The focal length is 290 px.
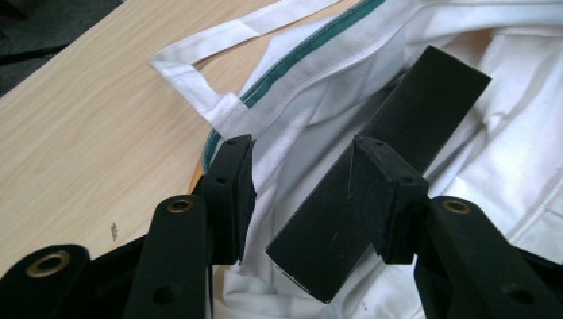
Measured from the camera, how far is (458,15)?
0.21 metres

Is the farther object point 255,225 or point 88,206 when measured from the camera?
point 88,206

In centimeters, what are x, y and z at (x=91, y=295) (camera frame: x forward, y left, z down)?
(6.1, 4.0, 2.8)

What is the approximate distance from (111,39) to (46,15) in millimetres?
1355

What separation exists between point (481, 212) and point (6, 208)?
378 mm

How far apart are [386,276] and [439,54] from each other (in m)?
0.16

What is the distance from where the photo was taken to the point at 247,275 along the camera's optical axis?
0.20 meters

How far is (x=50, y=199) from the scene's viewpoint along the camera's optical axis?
0.28 m

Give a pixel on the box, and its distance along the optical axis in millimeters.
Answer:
(416, 114), 194 millimeters

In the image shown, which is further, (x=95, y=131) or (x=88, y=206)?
(x=95, y=131)

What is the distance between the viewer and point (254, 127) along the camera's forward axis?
0.19 meters

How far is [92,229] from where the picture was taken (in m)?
0.26

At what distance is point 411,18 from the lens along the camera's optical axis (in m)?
0.21

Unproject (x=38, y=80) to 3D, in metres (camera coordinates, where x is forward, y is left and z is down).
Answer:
(0.325, 0.270, -0.088)

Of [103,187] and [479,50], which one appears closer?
[479,50]

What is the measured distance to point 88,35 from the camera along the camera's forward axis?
336 millimetres

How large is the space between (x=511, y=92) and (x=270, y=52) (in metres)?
0.18

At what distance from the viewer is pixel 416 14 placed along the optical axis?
0.702ft
